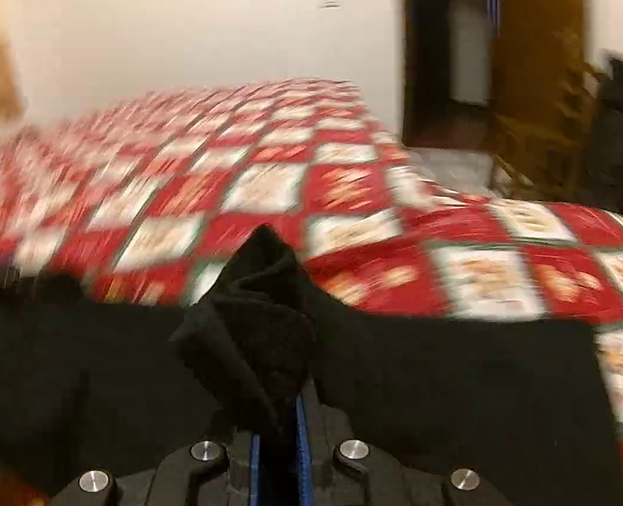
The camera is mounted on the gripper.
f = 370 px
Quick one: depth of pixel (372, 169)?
48.0 cm.

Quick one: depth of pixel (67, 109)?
205.2 cm.

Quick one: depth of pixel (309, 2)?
201.0 cm.

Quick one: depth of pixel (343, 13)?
207.1 cm.

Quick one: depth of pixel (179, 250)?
32.8 cm.

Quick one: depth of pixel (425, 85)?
389.5 cm.

